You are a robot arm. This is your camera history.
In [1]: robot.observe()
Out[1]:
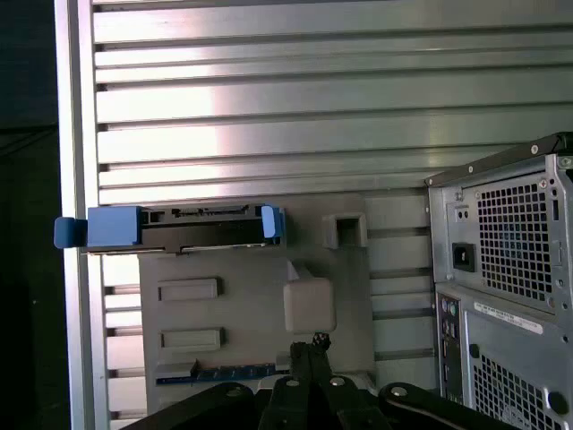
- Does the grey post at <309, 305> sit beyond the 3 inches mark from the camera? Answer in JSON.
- {"answer": true}
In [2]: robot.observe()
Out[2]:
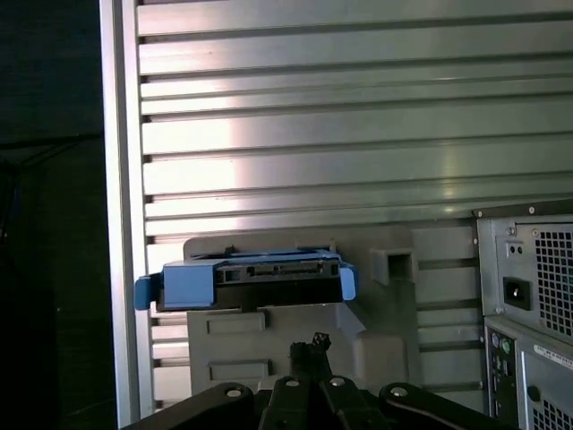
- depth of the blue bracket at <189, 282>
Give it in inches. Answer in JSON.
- {"answer_in": 7.3}
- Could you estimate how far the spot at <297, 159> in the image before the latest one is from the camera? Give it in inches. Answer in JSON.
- {"answer_in": 14.6}
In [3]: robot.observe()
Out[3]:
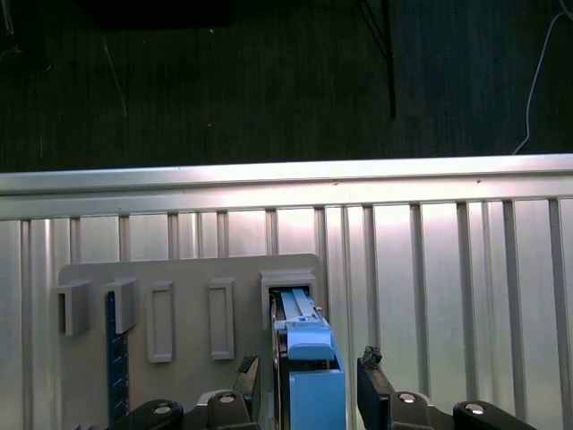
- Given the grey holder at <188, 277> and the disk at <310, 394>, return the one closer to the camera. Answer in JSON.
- {"answer": "disk"}
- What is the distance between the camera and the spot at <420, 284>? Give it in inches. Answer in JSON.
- {"answer_in": 11.5}
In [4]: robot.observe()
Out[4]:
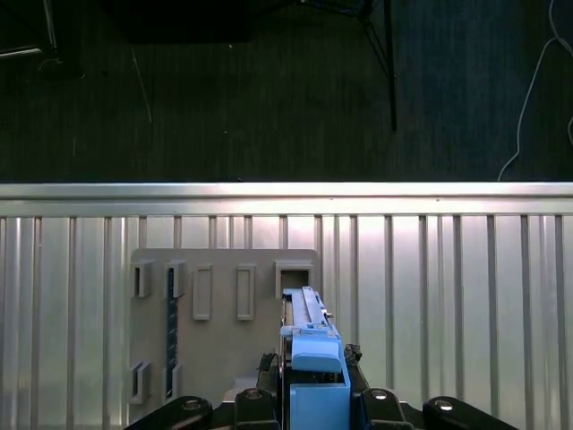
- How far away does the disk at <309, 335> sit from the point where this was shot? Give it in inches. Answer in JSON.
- {"answer_in": 5.6}
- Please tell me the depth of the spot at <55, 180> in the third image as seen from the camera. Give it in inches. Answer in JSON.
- {"answer_in": 11.1}
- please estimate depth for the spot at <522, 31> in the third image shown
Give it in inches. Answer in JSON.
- {"answer_in": 45.9}
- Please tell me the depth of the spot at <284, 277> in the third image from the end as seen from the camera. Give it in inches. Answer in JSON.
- {"answer_in": 7.5}
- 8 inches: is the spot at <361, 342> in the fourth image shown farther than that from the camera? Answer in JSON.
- {"answer": true}
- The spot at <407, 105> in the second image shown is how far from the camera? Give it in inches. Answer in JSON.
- {"answer_in": 13.6}
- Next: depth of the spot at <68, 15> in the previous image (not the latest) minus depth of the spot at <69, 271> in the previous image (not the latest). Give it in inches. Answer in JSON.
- {"answer_in": 33.0}
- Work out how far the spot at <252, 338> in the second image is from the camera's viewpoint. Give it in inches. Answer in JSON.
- {"answer_in": 13.0}
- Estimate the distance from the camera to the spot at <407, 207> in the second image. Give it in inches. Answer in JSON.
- {"answer_in": 13.5}
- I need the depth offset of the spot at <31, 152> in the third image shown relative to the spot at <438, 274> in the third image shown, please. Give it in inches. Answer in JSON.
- {"answer_in": 31.4}
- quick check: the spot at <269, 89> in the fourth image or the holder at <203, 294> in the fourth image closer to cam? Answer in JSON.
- {"answer": "holder at <203, 294> in the fourth image"}
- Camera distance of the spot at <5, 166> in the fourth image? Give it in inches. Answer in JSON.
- {"answer_in": 47.6}
